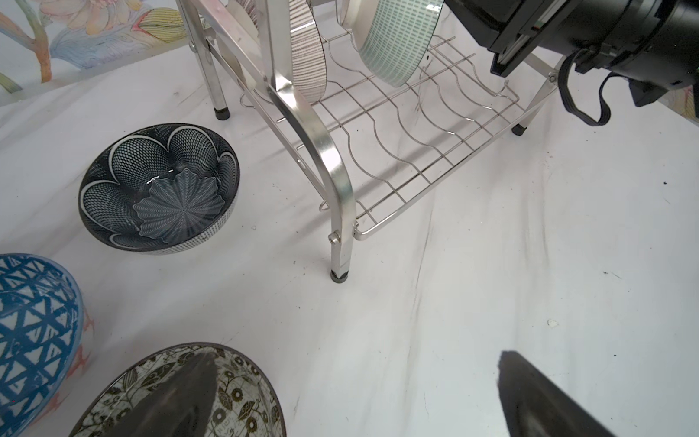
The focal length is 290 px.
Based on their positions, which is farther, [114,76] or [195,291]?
[114,76]

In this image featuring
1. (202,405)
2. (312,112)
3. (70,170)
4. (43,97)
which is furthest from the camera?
(43,97)

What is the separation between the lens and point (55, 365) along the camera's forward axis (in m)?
0.219

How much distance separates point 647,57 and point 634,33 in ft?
0.060

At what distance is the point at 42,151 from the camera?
1.002 feet

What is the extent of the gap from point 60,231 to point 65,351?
109 millimetres

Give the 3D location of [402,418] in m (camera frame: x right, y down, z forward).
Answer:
(0.042, 0.144, 0.232)

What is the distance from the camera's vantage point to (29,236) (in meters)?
0.268

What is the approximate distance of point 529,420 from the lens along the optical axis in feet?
0.272

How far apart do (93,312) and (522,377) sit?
0.996 ft

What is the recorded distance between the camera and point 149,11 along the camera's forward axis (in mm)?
388

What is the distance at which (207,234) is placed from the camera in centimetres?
22.9

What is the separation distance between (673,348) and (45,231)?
0.591 meters

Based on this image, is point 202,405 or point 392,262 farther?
point 392,262

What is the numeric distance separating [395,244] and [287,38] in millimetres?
203

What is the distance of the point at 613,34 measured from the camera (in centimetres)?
17.0

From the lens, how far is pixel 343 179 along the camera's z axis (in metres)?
0.162

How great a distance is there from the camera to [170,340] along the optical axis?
0.241 metres

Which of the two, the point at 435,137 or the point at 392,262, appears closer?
the point at 392,262

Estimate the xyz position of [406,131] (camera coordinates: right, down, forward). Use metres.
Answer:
(0.072, -0.104, 0.363)

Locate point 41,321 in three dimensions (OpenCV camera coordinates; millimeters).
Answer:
(-228, 71, 228)

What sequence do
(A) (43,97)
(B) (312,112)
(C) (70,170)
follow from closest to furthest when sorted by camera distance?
(B) (312,112), (C) (70,170), (A) (43,97)

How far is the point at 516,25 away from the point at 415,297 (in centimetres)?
21.2
